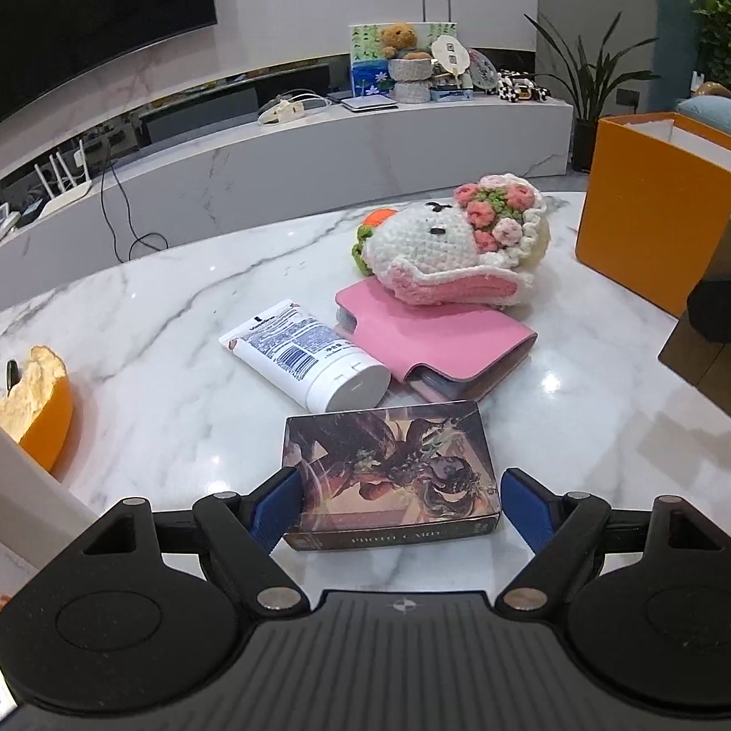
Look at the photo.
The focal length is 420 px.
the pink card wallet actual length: 4.1 in.
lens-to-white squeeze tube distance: 7.8 in.
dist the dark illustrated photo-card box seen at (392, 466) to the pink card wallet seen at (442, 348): 2.7 in.
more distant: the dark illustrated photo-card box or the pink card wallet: The pink card wallet.
